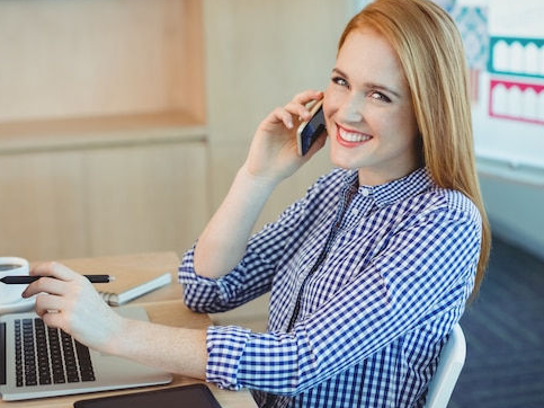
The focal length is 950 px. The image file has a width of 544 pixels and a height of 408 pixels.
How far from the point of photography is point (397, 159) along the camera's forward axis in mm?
1593

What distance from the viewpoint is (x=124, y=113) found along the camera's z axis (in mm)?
3641

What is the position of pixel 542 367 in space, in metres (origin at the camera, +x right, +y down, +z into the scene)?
(0.93, 0.57, 3.29)

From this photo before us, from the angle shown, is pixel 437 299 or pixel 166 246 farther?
pixel 166 246

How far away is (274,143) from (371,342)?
1.76 feet

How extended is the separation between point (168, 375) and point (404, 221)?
0.44 meters

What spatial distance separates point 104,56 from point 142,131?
1.48 feet

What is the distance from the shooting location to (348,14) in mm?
3376

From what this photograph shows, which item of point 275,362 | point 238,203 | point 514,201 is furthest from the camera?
point 514,201

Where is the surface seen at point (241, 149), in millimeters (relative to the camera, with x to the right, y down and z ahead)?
(-107, -192, 3354)

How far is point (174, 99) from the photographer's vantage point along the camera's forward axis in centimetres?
367

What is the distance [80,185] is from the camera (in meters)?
3.29

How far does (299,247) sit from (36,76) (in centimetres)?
202

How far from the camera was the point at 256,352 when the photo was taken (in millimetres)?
1376

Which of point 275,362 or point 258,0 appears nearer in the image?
point 275,362

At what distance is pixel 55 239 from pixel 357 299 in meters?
2.13

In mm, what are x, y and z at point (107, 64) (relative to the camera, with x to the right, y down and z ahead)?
(-619, -523, 3585)

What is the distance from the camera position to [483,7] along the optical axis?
306 centimetres

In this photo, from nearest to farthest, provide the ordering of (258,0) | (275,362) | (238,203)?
1. (275,362)
2. (238,203)
3. (258,0)

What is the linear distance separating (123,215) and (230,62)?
25.8 inches

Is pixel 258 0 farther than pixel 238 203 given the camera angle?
Yes

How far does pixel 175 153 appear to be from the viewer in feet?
10.9

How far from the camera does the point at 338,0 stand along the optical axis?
10.8 ft
